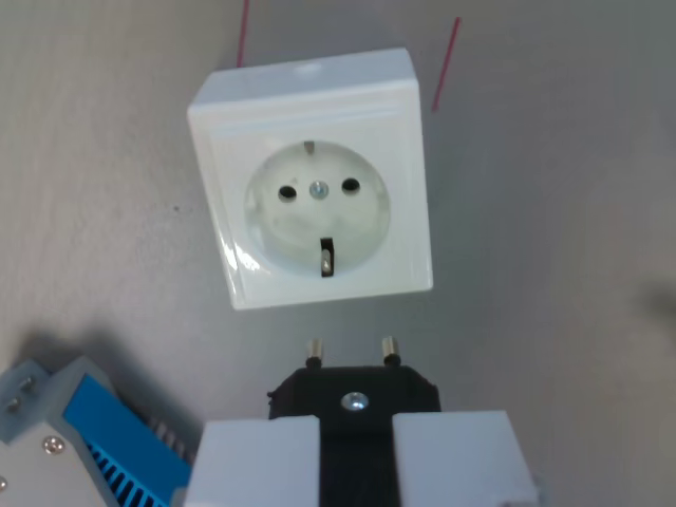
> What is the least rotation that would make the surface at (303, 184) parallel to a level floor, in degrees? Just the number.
9
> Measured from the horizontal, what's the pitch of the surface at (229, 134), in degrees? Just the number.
15
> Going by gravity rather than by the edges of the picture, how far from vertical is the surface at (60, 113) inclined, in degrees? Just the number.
90
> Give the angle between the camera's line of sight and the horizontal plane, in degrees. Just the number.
64
